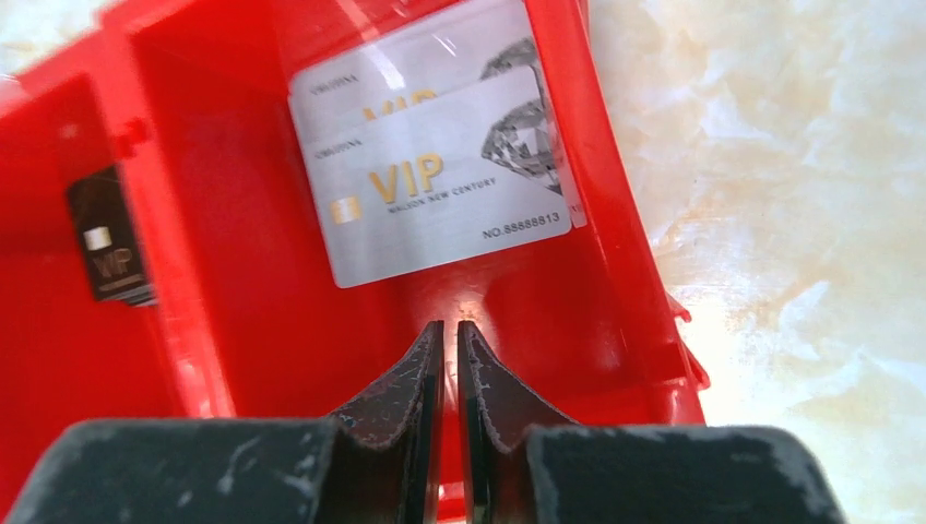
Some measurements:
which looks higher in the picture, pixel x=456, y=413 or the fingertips The fingertips are higher in the picture.
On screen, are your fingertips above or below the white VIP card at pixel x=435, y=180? In the 2D image, the fingertips are below the white VIP card at pixel x=435, y=180.
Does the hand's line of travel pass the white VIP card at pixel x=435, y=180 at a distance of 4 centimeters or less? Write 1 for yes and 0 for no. 1
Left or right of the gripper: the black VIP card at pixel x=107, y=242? Left, judging by the image.
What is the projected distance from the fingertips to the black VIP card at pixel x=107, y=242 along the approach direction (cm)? Close to 5.8 centimeters.
